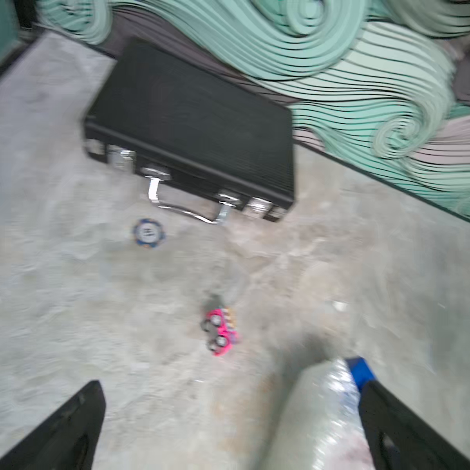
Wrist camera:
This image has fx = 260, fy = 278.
| the pink toy car left/right from fingers (centimetres) | left: 1.8 |
| the pink toy car forward separation from fingertips along the tool axis (centimetres) | 16.9 |
